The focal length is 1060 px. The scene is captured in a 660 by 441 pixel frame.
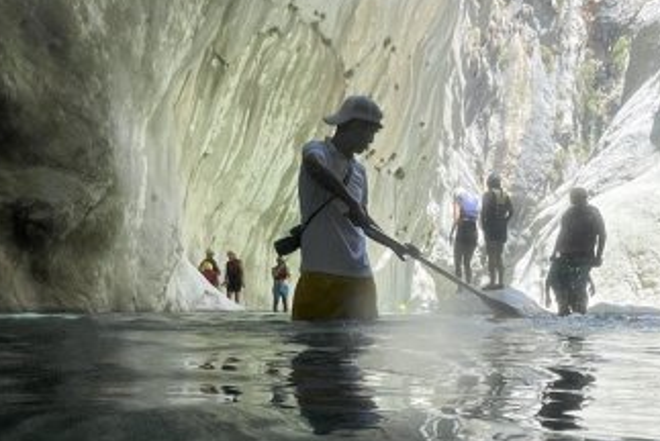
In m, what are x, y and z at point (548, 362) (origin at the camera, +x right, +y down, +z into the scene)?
(0.61, 0.40, 3.12)

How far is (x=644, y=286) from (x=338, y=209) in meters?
12.6

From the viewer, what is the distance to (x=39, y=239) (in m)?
6.20

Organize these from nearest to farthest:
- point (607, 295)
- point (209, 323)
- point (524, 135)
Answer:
point (209, 323) → point (607, 295) → point (524, 135)

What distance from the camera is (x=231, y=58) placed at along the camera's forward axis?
407 inches

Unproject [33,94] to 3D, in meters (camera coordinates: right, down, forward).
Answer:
(-1.71, -0.72, 5.94)

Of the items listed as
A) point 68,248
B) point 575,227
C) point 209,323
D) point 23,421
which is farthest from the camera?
point 575,227

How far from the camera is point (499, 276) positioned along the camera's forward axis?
556 inches

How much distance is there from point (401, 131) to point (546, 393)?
45.9 ft

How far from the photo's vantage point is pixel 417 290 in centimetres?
2711

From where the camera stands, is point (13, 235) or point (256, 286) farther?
point (256, 286)

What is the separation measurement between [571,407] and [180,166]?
7.98 meters

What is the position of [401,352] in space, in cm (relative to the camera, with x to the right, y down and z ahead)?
(22, 41, 335)

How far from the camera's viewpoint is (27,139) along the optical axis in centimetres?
600

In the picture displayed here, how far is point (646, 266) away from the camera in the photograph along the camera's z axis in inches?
662

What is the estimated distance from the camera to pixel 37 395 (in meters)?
2.07

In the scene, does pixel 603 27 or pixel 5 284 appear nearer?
pixel 5 284

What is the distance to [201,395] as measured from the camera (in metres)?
2.13

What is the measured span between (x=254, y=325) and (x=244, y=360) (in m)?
2.17

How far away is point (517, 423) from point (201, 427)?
0.52 meters

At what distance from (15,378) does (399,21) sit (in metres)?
12.9

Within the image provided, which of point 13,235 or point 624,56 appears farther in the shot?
point 624,56

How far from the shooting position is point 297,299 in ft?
16.9
